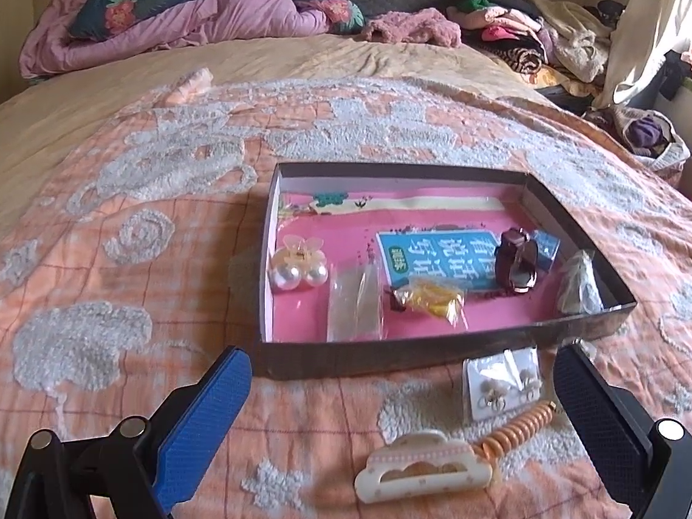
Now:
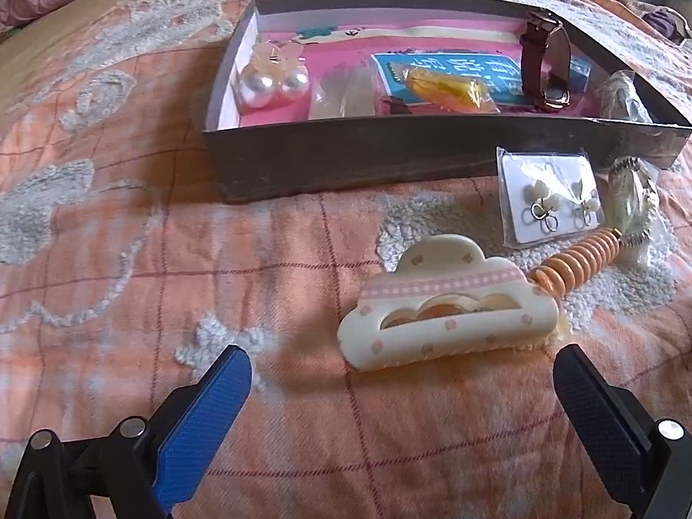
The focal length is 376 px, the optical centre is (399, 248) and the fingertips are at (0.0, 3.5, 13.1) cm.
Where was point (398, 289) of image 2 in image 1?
[391, 457]
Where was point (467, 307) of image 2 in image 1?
[434, 469]
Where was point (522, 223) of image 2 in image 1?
[478, 408]
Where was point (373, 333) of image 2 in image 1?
[376, 484]
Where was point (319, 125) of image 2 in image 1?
[340, 344]
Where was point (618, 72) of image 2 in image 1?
[581, 250]
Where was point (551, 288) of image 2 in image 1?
[493, 452]
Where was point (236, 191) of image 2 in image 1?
[279, 374]
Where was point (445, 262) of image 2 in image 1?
[422, 443]
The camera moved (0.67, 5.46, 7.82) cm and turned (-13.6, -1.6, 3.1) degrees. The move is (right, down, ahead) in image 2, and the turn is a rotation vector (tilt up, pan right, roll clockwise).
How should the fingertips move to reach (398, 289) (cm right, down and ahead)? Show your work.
In image 1: (391, 457)
Lens distortion: too large to triangulate
Estimated depth ~ 12.7 cm
Right of the camera = (x - centre x) * depth / focal length = (398 - 399) * 12.7 / 376 = 0.0 cm
Down from the camera = (y - centre y) * depth / focal length = (289 - 248) * 12.7 / 376 = 1.4 cm
Offset = (right, down, depth) - fingertips = (0.0, 1.4, 12.7) - (0.0, 3.5, 13.1) = (0.0, -2.1, -0.4) cm
Would closing now pinch that exact spot? no
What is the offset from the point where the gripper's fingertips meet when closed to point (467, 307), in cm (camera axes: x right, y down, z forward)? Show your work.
In image 1: (434, 469)
Lens distortion: too large to triangulate
Estimated depth ~ 12.4 cm
Right of the camera = (x - centre x) * depth / focal length = (467 - 399) * 12.4 / 376 = 2.2 cm
Down from the camera = (y - centre y) * depth / focal length = (307 - 248) * 12.4 / 376 = 1.9 cm
Offset = (right, down, depth) - fingertips = (2.2, 1.9, 12.4) - (0.0, 3.5, 13.1) = (2.2, -1.6, -0.7) cm
Would closing now pinch that exact spot? maybe
